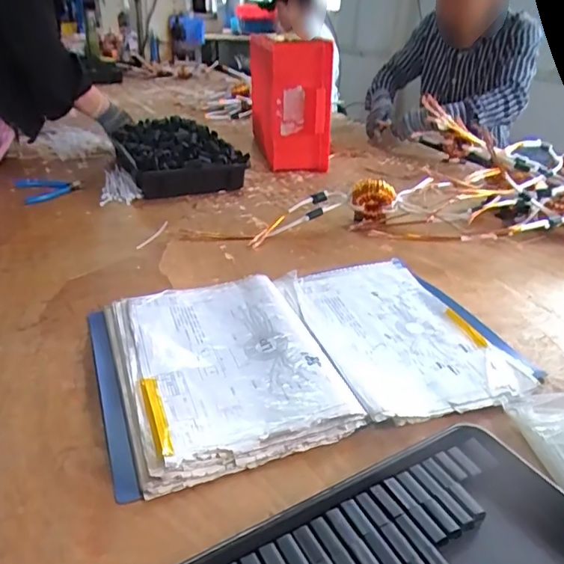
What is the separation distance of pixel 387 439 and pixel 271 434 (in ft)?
0.390

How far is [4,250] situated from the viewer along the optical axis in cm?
85.3

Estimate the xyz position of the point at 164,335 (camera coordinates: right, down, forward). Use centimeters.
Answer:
(-14.2, 6.4, 61.4)

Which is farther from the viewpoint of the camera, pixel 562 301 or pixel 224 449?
pixel 562 301

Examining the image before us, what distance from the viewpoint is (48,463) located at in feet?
1.496

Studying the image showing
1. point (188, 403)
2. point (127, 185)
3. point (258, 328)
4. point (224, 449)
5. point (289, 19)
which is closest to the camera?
point (224, 449)

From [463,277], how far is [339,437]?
43.5 cm

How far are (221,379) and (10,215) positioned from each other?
2.081 ft

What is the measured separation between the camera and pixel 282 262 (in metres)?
0.852

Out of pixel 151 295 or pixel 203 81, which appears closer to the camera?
pixel 151 295

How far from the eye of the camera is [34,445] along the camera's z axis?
472mm

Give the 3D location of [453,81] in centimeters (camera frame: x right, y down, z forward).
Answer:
(51.7, -60.5, 153.6)

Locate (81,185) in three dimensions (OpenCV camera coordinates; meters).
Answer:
(-0.443, -0.213, 1.129)

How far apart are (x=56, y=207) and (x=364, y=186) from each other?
59.8 cm

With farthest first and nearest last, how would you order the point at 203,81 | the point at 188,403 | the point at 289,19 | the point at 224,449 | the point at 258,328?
1. the point at 203,81
2. the point at 289,19
3. the point at 258,328
4. the point at 188,403
5. the point at 224,449

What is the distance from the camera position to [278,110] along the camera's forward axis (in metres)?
1.173

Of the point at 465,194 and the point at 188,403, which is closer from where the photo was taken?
the point at 188,403

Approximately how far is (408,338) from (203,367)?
265mm

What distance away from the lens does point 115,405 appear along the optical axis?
1.689 ft

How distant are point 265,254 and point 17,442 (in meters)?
0.486

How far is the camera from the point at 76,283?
74.9cm

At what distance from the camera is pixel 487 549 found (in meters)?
0.399

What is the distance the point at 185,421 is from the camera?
0.486m
